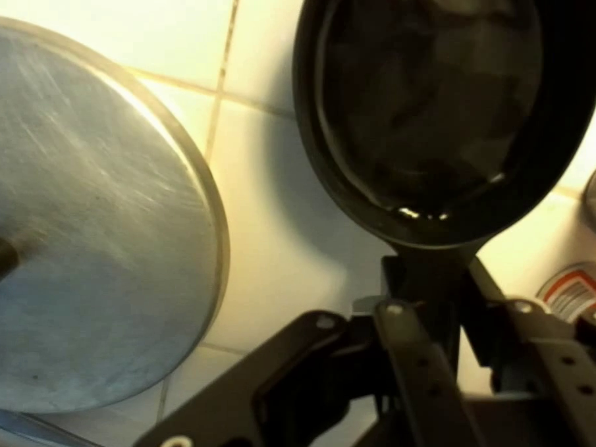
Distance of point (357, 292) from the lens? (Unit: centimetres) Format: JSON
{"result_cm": 21.2}
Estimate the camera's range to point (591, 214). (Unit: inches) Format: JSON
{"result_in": 7.3}
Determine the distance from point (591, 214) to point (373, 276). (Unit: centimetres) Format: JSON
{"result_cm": 9.3}
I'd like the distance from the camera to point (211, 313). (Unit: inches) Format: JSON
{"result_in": 7.6}
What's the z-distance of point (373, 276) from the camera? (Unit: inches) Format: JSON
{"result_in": 8.2}
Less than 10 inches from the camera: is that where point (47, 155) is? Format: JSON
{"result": true}
